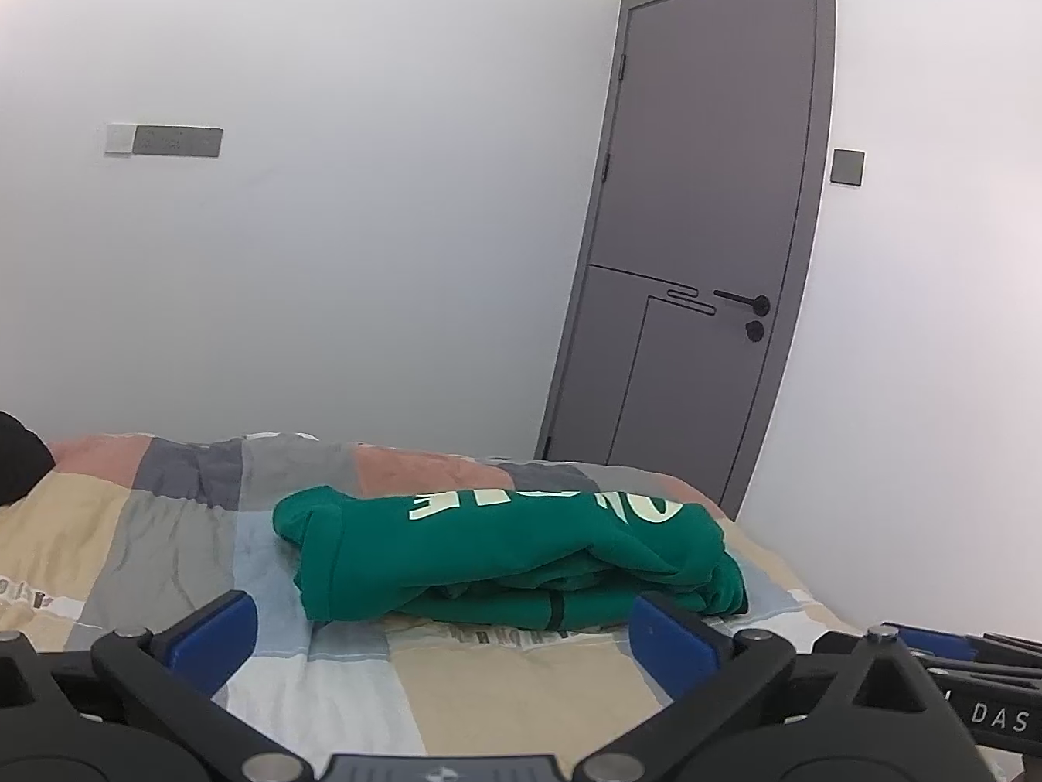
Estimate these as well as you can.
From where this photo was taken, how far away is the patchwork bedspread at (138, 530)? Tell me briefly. Looks like 62.8 cm.
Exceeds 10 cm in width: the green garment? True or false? true
